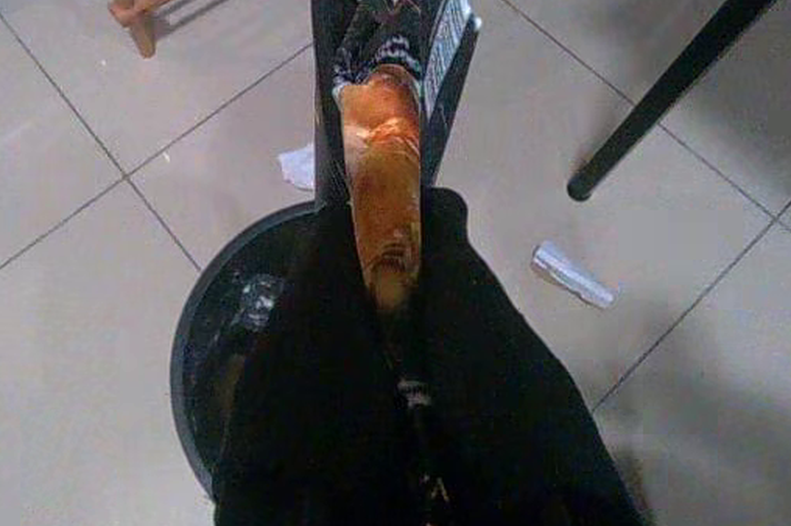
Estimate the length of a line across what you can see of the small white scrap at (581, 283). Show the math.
Real size ≈ 10.0 cm
Endpoints: (534, 249), (611, 304)
Size in pixels = √((611 − 534)² + (304 − 249)²) = 95 px
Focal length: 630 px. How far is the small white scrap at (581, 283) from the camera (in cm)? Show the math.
Distance from the camera = focal length × real size / size in pixels = 630 × 10.0 / 95 = 66.3 cm
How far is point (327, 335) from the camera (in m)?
0.066
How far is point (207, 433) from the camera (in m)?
0.460
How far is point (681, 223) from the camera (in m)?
0.733
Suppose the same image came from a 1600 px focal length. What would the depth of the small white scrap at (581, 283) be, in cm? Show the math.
Distance from the camera = focal length × real size / size in pixels = 1600 × 10.0 / 95 = 168.4 cm
